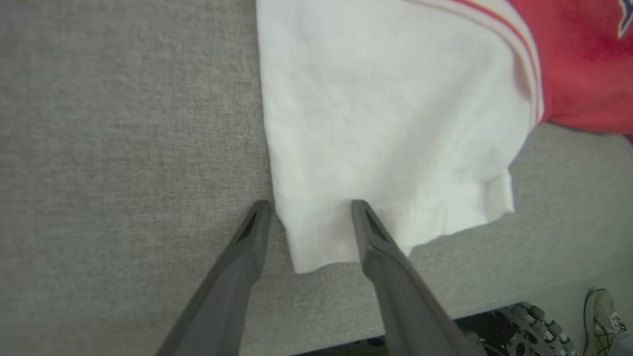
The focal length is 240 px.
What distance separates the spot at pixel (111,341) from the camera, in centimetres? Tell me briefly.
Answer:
Maybe 8.7 centimetres.
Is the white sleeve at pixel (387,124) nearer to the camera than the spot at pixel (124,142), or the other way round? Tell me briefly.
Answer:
The spot at pixel (124,142) is closer to the camera.
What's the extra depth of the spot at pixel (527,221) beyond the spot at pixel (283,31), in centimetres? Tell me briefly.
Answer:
Just about 5.7 centimetres.
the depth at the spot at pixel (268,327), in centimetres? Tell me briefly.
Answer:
Around 11.1 centimetres.
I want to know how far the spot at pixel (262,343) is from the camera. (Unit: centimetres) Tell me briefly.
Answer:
11.1 centimetres, roughly.
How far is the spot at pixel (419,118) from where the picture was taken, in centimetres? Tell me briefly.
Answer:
The camera is 11.2 centimetres from the spot at pixel (419,118).
